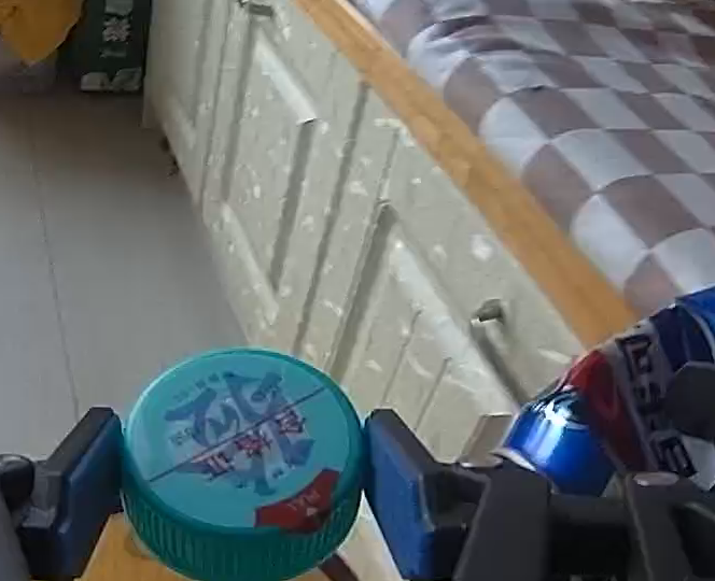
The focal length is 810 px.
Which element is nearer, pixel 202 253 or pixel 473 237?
pixel 473 237

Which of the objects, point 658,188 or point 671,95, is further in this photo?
point 671,95

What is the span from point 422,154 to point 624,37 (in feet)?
0.543

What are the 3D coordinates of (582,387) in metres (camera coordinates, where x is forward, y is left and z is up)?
(0.203, -0.059, -0.025)

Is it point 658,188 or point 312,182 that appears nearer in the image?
point 658,188

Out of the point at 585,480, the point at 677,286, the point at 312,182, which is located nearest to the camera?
the point at 585,480

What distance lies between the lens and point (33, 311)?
963mm

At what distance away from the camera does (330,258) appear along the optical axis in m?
0.696

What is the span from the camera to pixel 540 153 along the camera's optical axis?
14.84 inches

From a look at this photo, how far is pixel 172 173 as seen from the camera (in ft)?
4.136

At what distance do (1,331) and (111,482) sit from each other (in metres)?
0.893

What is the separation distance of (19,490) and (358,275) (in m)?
0.557

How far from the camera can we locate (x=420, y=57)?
17.69 inches

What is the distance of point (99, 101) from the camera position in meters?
1.387

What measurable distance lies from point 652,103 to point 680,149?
0.174 ft

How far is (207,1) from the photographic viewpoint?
3.137 ft

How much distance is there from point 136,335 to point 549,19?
674mm

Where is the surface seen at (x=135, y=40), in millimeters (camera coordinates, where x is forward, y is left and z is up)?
(1332, 386, 442)

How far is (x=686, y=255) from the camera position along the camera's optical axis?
322mm

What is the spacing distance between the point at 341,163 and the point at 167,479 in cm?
55.4

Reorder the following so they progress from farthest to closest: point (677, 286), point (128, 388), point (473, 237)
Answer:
point (128, 388), point (473, 237), point (677, 286)

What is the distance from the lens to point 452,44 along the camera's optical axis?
440 mm

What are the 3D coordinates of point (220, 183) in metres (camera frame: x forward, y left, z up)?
(0.971, 0.168, 0.131)
